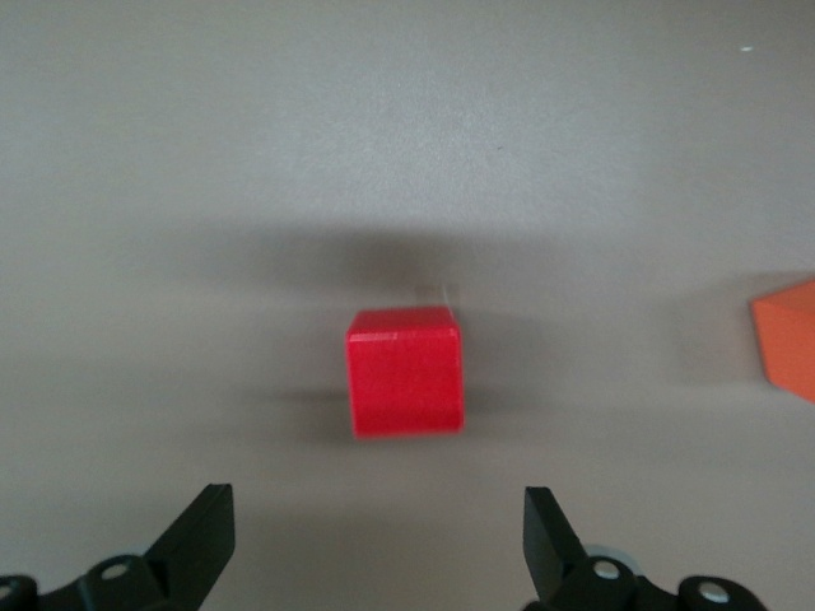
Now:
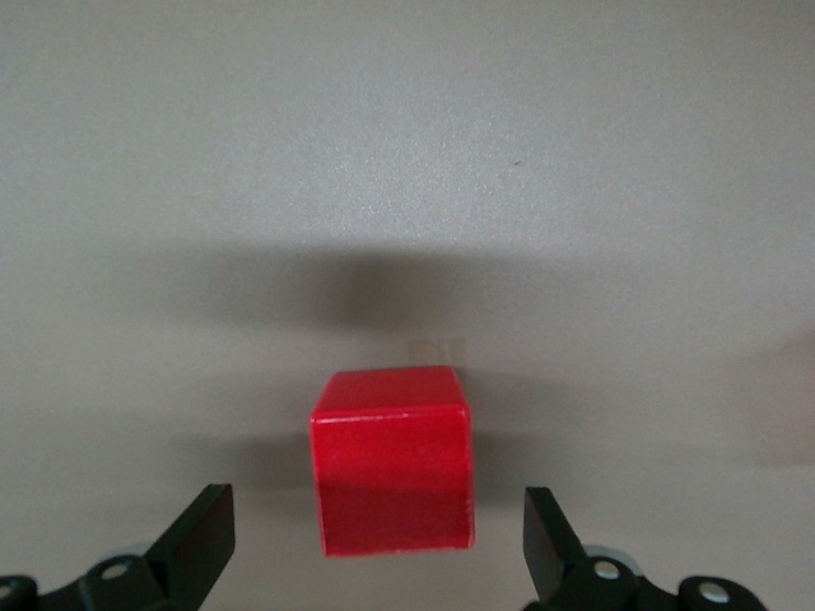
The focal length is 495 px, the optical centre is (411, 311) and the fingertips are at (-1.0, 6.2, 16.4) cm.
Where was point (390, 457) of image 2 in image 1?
[403, 366]
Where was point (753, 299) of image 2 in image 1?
[683, 254]
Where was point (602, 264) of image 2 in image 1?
[566, 227]
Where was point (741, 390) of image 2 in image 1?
[673, 325]
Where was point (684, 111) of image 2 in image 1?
[630, 107]
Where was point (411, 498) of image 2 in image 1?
[418, 395]
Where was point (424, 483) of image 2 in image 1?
[427, 384]
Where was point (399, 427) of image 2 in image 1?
[409, 344]
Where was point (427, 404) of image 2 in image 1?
[429, 328]
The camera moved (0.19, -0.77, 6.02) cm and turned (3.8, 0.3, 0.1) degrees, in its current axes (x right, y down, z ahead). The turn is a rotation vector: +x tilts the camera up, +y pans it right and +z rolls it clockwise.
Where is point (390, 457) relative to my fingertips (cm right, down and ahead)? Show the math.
Match in image 1: (403, 366)
Lens distortion: small
Corrected for the turn = (403, 366) rotated by (-3.8, -0.3, -0.1) degrees = (400, 400)
Disparity in y = 400 - 457 = -57 px
Pixels from centre = 400 - 311 = 89 px
Depth = (focal length · move down - pixels from centre · move ahead) / disparity = (495 · (-0.77) - 89 · 6.02) / (-57) = (-381.15 - 535.78) / (-57) = -916.93 / (-57) = 16.1 cm
Right of the camera = (x - centre x) · depth / focal length = (390 - 411) · 16.1 / 495 = -0.7 cm
Down from the camera = (y - centre y) · depth / focal length = (457 - 311) · 16.1 / 495 = 4.7 cm
From the fingertips = (right, down, depth) - fingertips = (-0.7, 4.7, 16.1) - (-1.0, 6.2, 16.4) = (0.3, -1.5, -0.3) cm
Between the fingers? maybe
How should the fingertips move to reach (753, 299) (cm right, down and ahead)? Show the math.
Match in image 1: (683, 254)
Lens distortion: small
Corrected for the turn = (683, 254) rotated by (-3.8, -0.3, -0.1) degrees = (678, 287)
Disparity in x = 678 - 753 = -75 px
Pixels from centre = 678 - 411 = 267 px
Depth = (focal length · move right - pixels from centre · move ahead) / disparity = (495 · 0.19 - 267 · 6.02) / (-75) = (94.05 - 1607.34) / (-75) = -1513.29 / (-75) = 20.2 cm
Right of the camera ≈ 14.1 cm
Down from the camera ≈ -0.5 cm
From the fingertips = (right, down, depth) - fingertips = (14.1, -0.5, 20.2) - (-1.0, 6.2, 16.4) = (15.1, -6.7, 3.8) cm
Between the fingers? no
